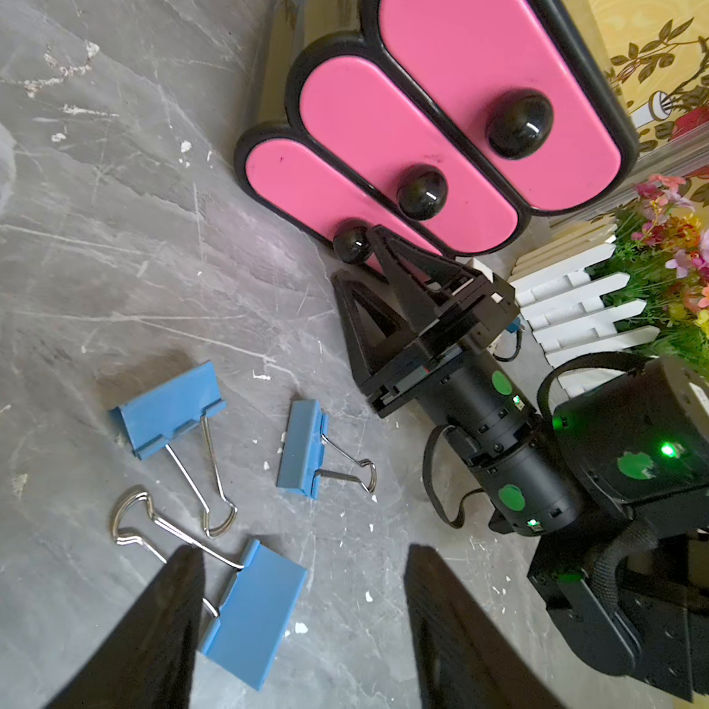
Query: Check whether the width of the knob @ (518,129) is under 4cm.
Result: yes
Query: Tell me the distance from the viewpoint to the knob @ (518,129).
Result: It's roughly 19.2cm from the lens.
